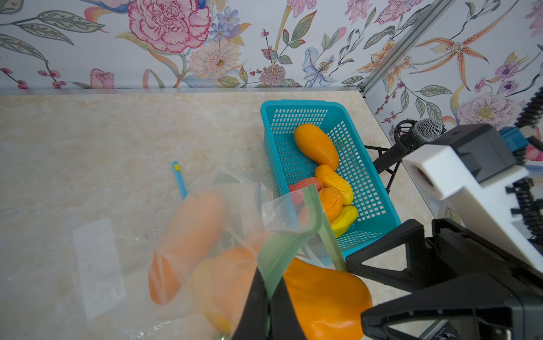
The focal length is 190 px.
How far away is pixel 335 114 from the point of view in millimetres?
545

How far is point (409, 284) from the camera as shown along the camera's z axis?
177mm

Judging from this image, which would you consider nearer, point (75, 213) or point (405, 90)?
point (75, 213)

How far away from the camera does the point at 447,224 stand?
17.6cm

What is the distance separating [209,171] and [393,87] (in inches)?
30.34

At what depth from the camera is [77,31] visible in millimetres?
353

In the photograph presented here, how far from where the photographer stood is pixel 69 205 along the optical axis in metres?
0.336

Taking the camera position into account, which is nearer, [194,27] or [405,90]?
[194,27]

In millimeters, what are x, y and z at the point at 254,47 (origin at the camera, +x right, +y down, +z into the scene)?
(-38, -292, 506)

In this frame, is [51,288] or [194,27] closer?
[51,288]

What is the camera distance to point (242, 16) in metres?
0.429

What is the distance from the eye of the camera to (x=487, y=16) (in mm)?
519

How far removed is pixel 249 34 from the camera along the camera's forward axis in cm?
46.8

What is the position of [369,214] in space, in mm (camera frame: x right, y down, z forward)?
(240, 109, 457)

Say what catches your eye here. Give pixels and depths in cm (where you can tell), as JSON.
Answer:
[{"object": "teal basket", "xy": [293, 102]}, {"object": "clear zip-top bag", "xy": [118, 235]}, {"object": "blue strip", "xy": [178, 179], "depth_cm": 40.9}]

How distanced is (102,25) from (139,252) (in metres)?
0.401

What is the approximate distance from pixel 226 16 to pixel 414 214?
2.397 feet

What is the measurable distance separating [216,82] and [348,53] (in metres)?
0.457
